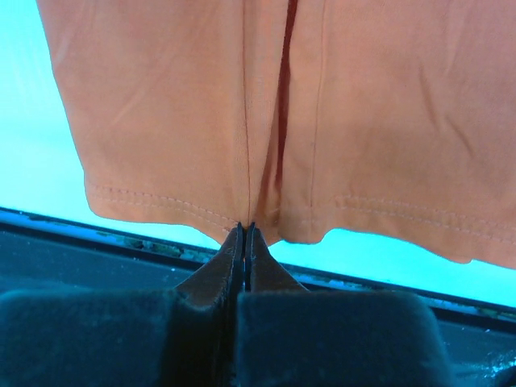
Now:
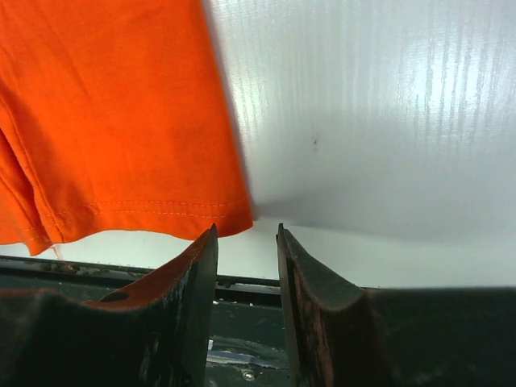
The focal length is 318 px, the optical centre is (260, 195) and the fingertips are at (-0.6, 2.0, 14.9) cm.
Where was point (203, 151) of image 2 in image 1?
out of view
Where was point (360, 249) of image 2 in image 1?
out of view
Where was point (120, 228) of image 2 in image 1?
[373, 232]
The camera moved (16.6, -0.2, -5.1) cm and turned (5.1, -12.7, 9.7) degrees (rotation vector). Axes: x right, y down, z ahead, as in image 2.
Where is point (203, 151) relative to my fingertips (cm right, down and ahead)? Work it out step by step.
Same point in image 1: out of view, so can't triangulate
Depth by eye: about 14.5 cm
Right of the camera = (x - centre x) * depth / focal length = (203 - 260) * 14.5 / 318 = -2.6 cm
Down from the camera = (y - centre y) * depth / focal length = (151 - 195) * 14.5 / 318 = -2.0 cm
Offset = (right, down, depth) - fingertips = (-2.6, -2.0, 14.5) - (-0.6, 2.0, 14.9) = (-2.0, -4.0, -0.4) cm
Is that point where the fingertips would close? no
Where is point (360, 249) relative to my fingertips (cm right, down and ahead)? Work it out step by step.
Same point in image 1: out of view, so can't triangulate
Depth by eye: about 15.9 cm
Right of the camera = (x - centre x) * depth / focal length = (360 - 260) * 15.9 / 318 = 5.0 cm
Down from the camera = (y - centre y) * depth / focal length = (249 - 195) * 15.9 / 318 = 2.7 cm
Offset = (right, down, depth) - fingertips = (5.0, 2.7, 15.9) - (-0.6, 2.0, 14.9) = (5.6, 0.7, 1.0) cm
Is that point where the fingertips would close? no
